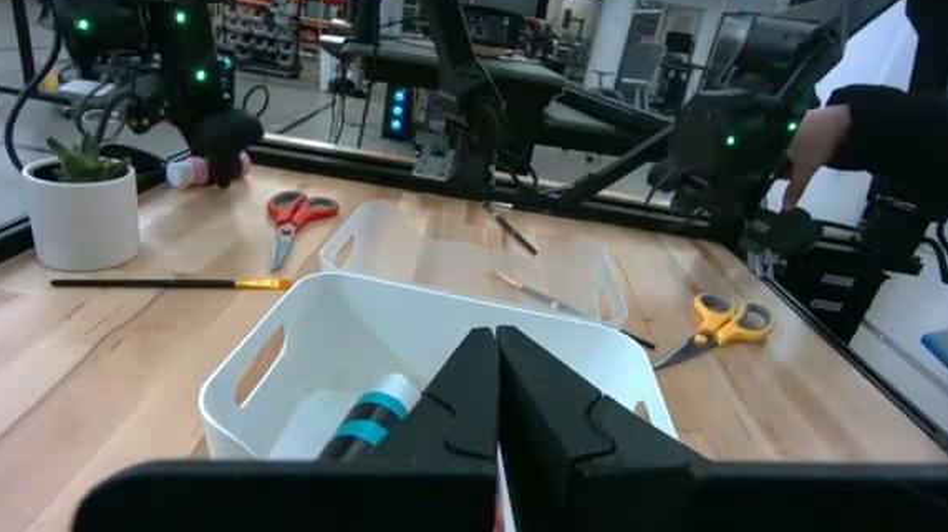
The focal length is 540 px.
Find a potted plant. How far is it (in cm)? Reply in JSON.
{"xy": [80, 184], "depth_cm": 39.8}
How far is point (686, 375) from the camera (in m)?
0.42
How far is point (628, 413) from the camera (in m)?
0.07
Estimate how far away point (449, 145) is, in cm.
75.7
